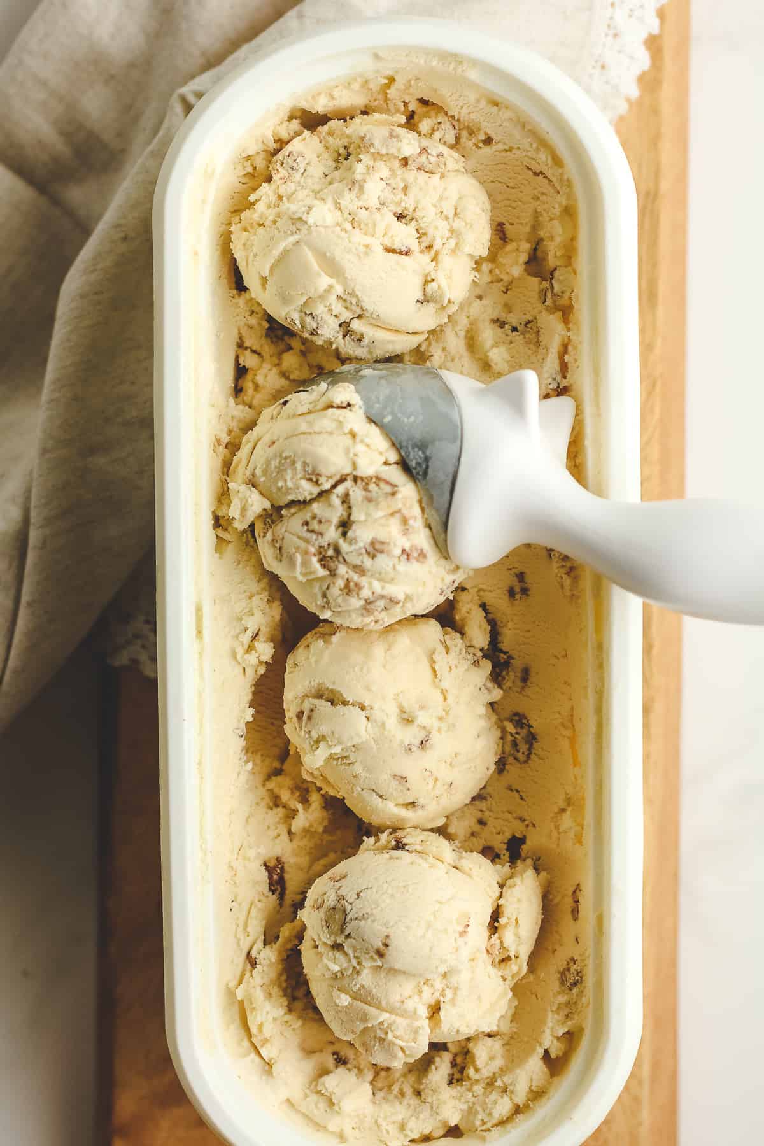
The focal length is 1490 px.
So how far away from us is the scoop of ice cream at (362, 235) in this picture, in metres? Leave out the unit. 0.330
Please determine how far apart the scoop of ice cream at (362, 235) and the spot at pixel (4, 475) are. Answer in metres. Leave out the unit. 0.131
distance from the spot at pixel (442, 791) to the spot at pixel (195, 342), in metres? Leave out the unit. 0.116
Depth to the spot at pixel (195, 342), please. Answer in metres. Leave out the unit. 0.333
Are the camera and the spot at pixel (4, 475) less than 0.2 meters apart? no
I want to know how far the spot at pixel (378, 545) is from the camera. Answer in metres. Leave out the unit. 0.322
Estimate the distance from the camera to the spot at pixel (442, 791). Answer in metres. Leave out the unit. 0.341
